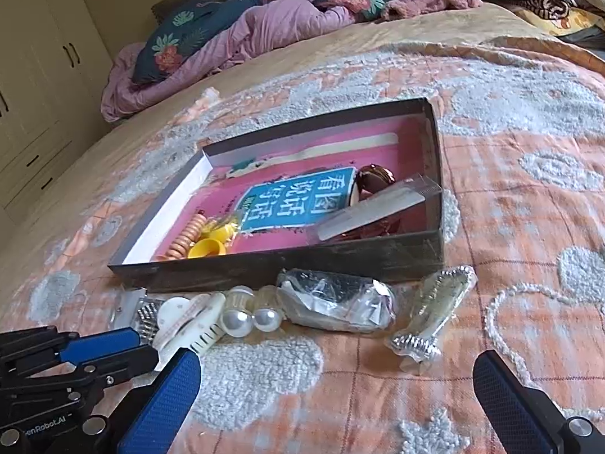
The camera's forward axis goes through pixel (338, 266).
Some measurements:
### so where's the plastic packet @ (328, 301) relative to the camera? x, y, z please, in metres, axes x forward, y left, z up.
(0.207, 0.005, -0.026)

